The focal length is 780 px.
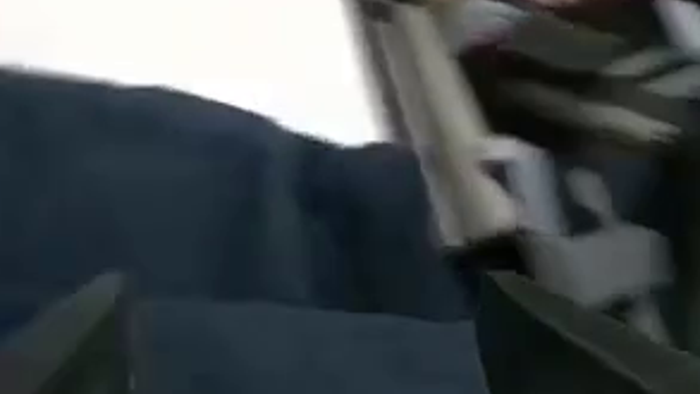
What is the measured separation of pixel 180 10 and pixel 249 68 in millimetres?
43

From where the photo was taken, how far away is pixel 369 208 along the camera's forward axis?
29.0 cm

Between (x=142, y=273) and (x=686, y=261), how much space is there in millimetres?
160

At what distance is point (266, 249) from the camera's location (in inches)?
10.27

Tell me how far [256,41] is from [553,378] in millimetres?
297

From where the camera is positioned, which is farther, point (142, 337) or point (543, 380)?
point (142, 337)

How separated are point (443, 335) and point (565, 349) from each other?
14.6 cm

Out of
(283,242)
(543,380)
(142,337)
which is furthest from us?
(283,242)

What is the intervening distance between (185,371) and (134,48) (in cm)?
16.0

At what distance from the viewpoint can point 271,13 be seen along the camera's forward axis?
381 mm

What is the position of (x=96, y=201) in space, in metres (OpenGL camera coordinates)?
(-0.077, -0.001, -0.227)

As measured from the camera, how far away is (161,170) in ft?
0.813

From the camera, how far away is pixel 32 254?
0.226 metres

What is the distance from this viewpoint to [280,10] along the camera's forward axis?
38.9 centimetres

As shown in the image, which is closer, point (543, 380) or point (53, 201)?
point (543, 380)

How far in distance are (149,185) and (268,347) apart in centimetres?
7.4

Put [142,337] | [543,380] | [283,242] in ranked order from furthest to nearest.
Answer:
[283,242] → [142,337] → [543,380]

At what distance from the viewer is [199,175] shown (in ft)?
0.839

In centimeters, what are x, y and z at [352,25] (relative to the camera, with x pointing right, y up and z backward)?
(0.0, 9.6, -43.4)

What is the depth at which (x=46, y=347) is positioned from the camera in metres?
0.078

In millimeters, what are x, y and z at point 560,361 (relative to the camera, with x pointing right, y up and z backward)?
(22, -18, -88)

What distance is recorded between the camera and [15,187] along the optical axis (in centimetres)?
23.1
